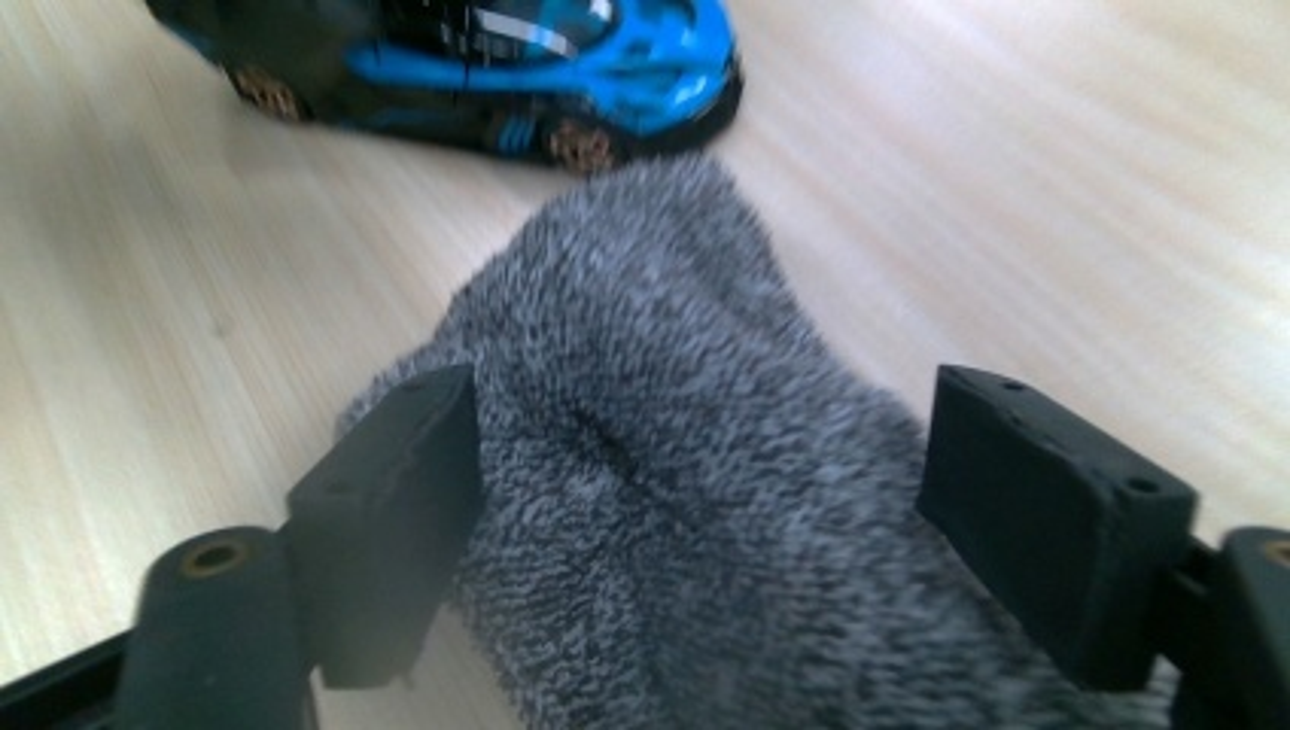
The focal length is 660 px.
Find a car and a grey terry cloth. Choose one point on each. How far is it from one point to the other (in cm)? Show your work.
Car: pixel (585, 83), depth: about 15.6 cm
Grey terry cloth: pixel (713, 585), depth: about 8.0 cm
Difference across the image: about 9.6 cm
Depth difference = 15.6 - 8.0 = 7.6 cm
Total distance = sqrt(difference across the image^2 + depth difference^2) = sqrt(9.6^2 + 7.6^2) = 12.2 cm
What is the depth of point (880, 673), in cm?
7.0
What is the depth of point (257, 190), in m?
0.177
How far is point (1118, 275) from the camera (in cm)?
15.4
